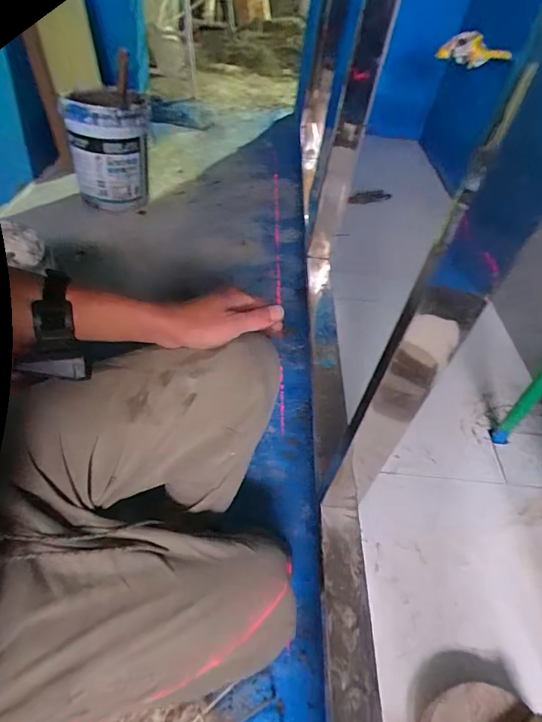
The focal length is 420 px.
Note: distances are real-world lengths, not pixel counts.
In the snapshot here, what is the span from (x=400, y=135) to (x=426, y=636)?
207.8 cm

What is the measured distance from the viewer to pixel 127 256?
1.873 meters

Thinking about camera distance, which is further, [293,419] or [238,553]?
[293,419]

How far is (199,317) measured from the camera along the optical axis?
44.9 centimetres

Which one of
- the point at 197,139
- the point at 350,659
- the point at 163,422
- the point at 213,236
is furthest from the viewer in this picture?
the point at 197,139

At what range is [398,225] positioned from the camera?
148.8 centimetres

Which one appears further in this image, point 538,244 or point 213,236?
point 213,236

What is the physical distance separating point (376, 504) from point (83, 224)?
177.7 centimetres

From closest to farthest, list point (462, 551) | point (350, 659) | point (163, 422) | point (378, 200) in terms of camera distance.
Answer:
point (163, 422)
point (350, 659)
point (462, 551)
point (378, 200)

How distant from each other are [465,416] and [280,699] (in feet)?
1.946

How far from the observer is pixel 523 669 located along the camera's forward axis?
1.805 ft

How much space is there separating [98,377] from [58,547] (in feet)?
0.666

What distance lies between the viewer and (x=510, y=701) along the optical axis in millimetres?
485

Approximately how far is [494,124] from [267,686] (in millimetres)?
1844

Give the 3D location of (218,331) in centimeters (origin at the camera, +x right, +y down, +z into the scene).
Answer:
(-5.6, -3.2, 45.4)

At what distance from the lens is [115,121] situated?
153.4 centimetres

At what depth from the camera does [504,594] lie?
611 millimetres

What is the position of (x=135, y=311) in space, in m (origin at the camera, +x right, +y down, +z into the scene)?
(-0.143, -0.052, 0.443)

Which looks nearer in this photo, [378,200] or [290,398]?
[290,398]

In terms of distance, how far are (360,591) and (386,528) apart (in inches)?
4.16

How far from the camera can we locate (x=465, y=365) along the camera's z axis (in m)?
0.902

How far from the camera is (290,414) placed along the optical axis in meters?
1.055

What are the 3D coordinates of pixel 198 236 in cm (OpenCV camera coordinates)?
(-30.6, -52.9, 177.8)
